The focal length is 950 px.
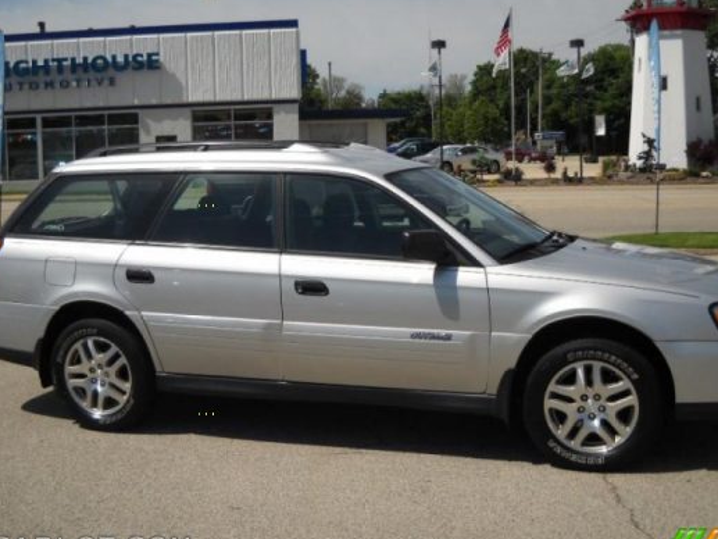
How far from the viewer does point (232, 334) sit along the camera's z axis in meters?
5.70

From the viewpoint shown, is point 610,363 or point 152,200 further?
point 152,200

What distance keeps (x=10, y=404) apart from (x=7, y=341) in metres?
0.78

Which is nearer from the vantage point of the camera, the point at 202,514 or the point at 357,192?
the point at 202,514

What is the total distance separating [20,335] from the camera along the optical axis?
6195 millimetres

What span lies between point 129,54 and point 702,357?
37.4 meters

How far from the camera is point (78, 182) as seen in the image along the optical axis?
637cm

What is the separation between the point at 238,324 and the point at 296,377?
18.4 inches

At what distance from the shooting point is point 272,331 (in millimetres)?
5601

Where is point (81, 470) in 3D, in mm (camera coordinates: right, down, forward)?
(-1566, 1131, 5405)

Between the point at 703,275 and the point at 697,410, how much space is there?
83cm

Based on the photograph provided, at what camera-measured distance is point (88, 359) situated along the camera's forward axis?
6037mm

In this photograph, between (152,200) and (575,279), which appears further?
(152,200)

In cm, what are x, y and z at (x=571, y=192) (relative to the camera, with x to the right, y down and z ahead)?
(720, -261, 3227)

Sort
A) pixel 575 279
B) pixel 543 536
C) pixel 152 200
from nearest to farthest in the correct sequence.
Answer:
pixel 543 536 → pixel 575 279 → pixel 152 200

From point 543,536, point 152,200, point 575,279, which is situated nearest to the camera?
point 543,536

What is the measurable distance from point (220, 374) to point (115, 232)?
1.16 meters

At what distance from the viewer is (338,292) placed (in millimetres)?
5467

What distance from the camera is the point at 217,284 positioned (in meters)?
5.71

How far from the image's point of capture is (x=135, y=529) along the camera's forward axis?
4551mm

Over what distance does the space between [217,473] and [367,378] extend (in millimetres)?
991

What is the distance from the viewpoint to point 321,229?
5.69 m

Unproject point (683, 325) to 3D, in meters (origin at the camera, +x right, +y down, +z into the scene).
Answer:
(1.70, 0.29, 4.99)
